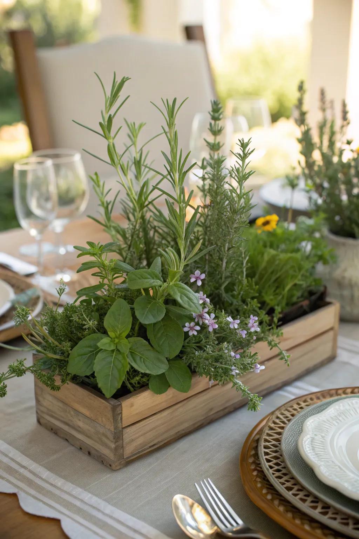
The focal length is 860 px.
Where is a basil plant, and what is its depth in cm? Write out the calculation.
Pixel: (128, 323)
Opposite edges: (106, 396), (169, 270)
Apparent size = √((169 − 106)² + (396 − 270)²) = 141 px
Actual size ≈ 15.5 cm
Depth = focal length × actual size / apparent size = 860 × 15.5 / 141 = 94.5 cm
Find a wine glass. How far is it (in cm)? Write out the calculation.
Pixel: (66, 198)
Opposite edges: (65, 282), (67, 149)
Apparent size = √((67 − 65)² + (282 − 149)²) = 133 px
Actual size ≈ 22.2 cm
Depth = focal length × actual size / apparent size = 860 × 22.2 / 133 = 143.5 cm
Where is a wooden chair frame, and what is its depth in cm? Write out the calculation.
Pixel: (36, 86)
Opposite edges: (20, 92), (204, 39)
Apparent size = √((204 − 20)² + (92 − 39)²) = 191 px
Actual size ≈ 46.1 cm
Depth = focal length × actual size / apparent size = 860 × 46.1 / 191 = 207.6 cm
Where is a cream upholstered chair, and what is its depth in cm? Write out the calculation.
Pixel: (142, 89)
Opposite edges: (25, 105), (210, 77)
Apparent size = √((210 − 25)² + (105 − 77)²) = 187 px
Actual size ≈ 48.1 cm
Depth = focal length × actual size / apparent size = 860 × 48.1 / 187 = 221.2 cm
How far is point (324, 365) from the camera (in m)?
1.19
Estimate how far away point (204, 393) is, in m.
1.03
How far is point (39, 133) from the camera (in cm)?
209.4
